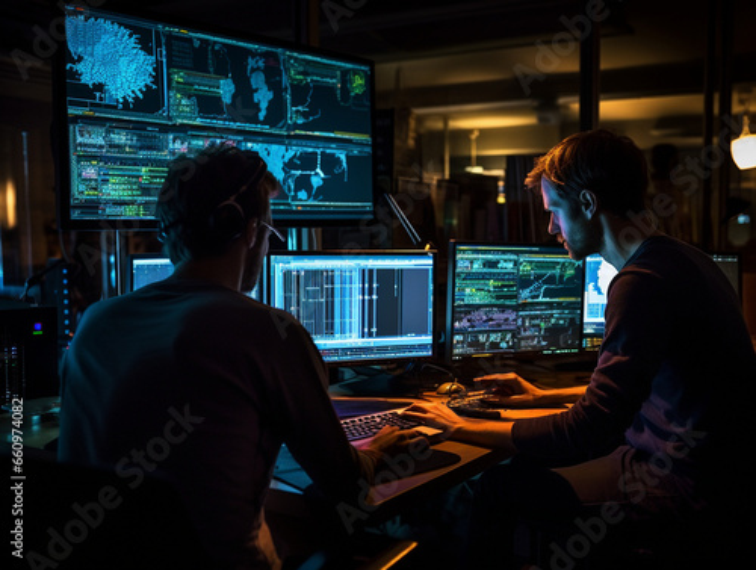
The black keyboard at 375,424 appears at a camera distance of 2.95 m.
